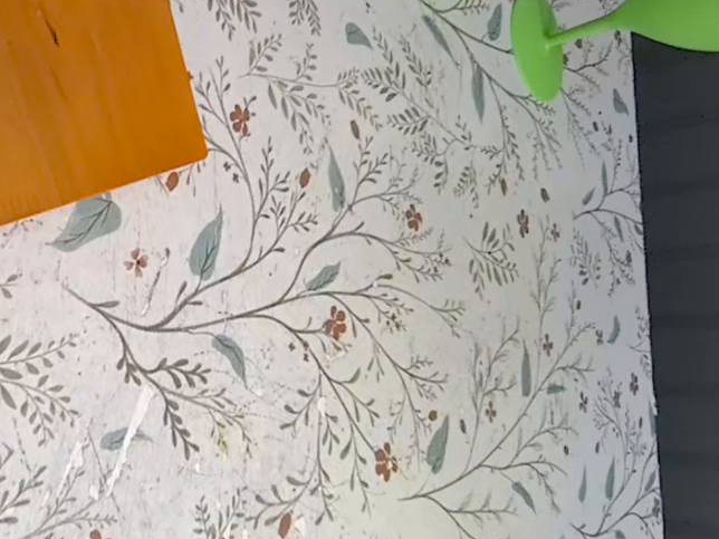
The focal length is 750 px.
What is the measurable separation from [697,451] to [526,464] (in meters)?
0.303

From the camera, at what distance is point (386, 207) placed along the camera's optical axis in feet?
1.379

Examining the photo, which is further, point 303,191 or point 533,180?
point 533,180

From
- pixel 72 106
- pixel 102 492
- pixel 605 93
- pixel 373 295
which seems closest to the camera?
pixel 72 106

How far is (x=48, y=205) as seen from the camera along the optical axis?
0.227 meters

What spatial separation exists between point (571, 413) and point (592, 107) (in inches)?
8.79

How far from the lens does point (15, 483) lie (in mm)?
232

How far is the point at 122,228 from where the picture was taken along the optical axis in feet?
0.905

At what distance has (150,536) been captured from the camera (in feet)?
0.909

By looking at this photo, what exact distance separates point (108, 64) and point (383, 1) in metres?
0.217

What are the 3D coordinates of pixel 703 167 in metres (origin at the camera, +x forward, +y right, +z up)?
(0.775, 0.284, 0.084)

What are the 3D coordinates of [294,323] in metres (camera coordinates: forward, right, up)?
(0.354, -0.032, -0.023)

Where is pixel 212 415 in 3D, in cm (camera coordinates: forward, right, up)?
(30.7, -6.1, -5.7)

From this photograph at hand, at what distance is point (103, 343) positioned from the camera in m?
0.265

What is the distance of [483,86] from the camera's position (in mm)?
515

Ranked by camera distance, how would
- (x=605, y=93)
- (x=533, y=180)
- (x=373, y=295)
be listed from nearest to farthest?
1. (x=373, y=295)
2. (x=533, y=180)
3. (x=605, y=93)

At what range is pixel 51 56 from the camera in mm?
231

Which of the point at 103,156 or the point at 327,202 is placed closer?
the point at 103,156

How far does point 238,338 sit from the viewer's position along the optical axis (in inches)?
12.71

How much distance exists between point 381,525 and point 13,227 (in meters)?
0.241

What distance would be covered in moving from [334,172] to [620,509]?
376 mm

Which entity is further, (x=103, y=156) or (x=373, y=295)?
(x=373, y=295)

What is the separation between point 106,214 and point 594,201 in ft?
1.486
